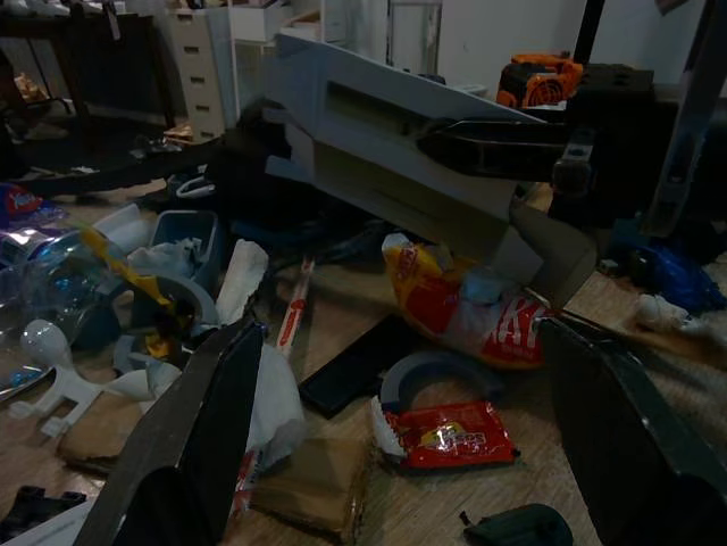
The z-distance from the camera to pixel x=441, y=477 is 21.7cm.
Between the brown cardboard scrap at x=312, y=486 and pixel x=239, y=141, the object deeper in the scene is pixel x=239, y=141.
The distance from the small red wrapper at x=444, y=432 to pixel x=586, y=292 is 17.5cm.
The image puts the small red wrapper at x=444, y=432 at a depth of 23.3cm.
